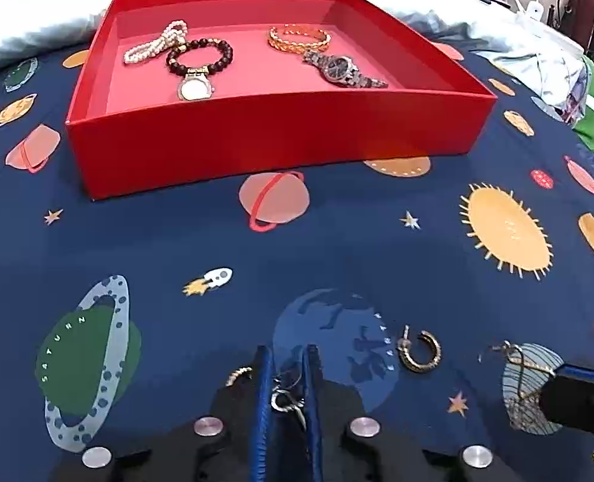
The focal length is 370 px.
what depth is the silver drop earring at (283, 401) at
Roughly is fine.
Its depth is about 0.12 m.

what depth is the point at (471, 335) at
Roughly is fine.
Its depth is about 0.15 m.

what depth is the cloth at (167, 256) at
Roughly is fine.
Its depth is about 0.15 m.

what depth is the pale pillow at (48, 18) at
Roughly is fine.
Its depth is about 0.25 m.

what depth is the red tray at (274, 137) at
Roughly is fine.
Its depth is about 0.17 m.

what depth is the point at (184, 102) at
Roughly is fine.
Its depth is about 0.14 m.

